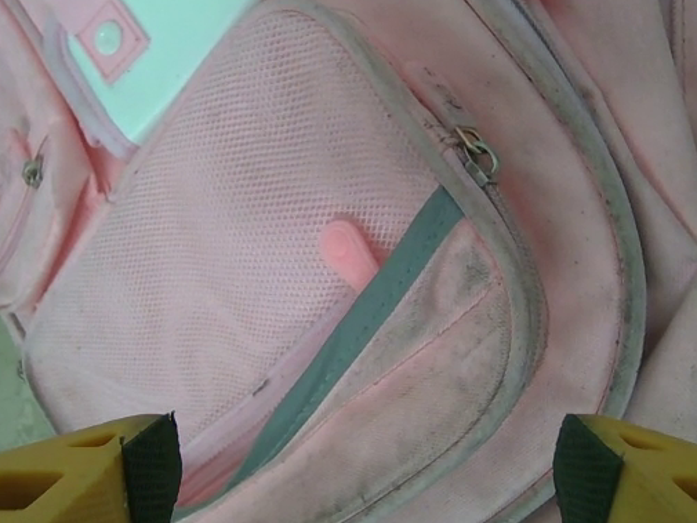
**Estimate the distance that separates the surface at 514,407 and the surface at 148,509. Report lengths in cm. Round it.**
9

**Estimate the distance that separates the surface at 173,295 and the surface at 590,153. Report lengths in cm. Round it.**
15

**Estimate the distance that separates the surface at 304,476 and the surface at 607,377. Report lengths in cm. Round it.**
9

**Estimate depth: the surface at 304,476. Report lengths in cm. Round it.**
17

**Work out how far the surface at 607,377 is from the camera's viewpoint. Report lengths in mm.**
135

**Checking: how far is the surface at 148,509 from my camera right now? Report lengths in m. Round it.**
0.09

